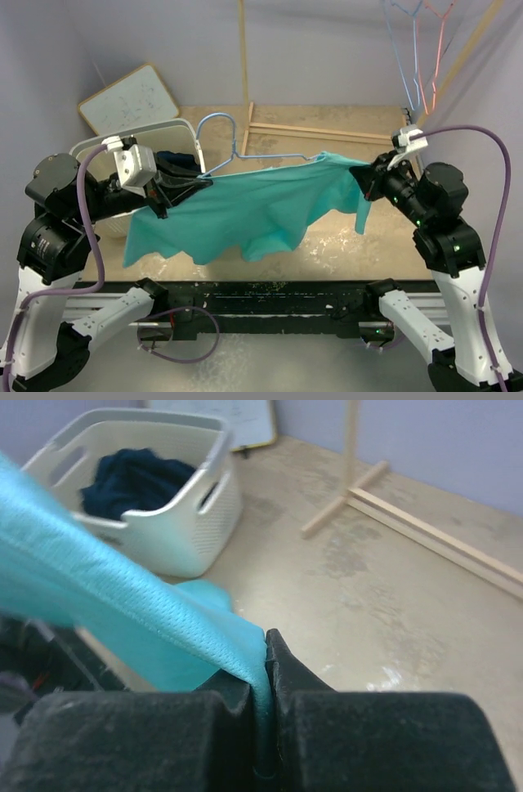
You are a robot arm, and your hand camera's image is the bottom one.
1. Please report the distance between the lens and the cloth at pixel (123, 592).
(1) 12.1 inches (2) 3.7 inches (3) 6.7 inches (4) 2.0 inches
(2) 3.7 inches
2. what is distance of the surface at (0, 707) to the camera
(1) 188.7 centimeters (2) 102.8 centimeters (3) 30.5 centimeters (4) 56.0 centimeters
(4) 56.0 centimeters
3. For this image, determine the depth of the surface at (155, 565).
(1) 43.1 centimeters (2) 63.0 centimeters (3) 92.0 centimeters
(2) 63.0 centimeters
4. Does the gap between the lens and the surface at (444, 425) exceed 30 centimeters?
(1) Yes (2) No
(1) Yes
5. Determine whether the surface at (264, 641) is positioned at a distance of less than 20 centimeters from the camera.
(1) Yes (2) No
(1) Yes
